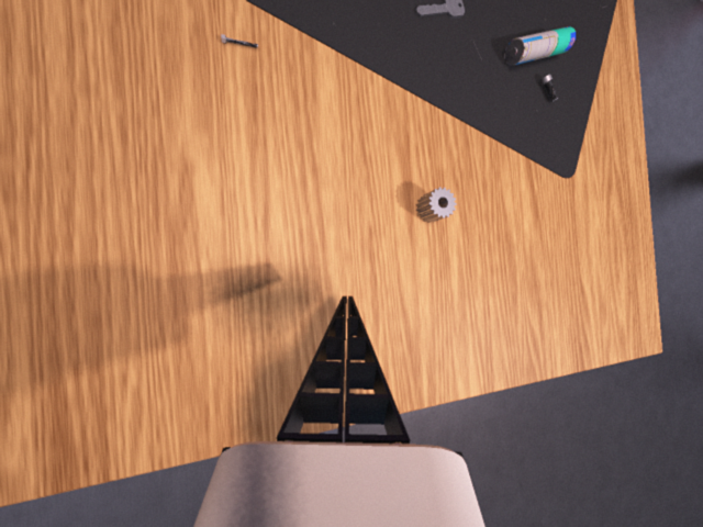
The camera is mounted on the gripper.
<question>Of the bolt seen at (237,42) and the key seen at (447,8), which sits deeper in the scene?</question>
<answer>the key</answer>
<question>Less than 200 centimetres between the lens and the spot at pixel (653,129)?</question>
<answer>yep</answer>
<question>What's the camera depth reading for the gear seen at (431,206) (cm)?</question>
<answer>about 21.6 centimetres</answer>
